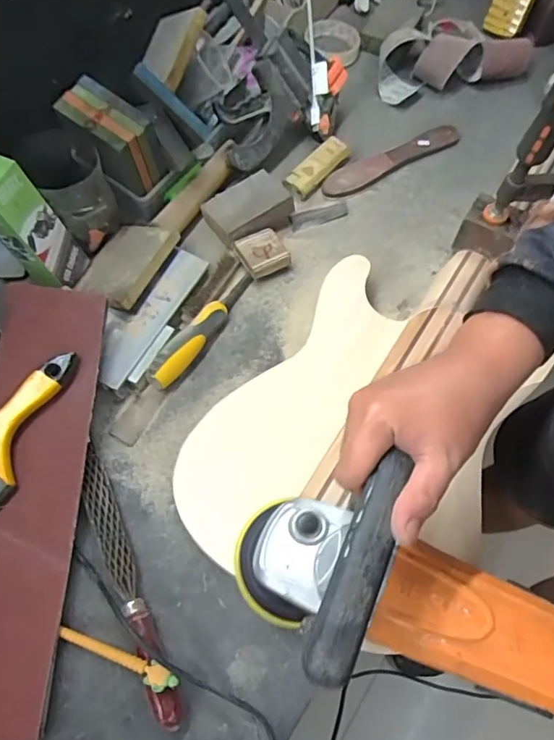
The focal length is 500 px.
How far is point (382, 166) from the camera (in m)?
0.706
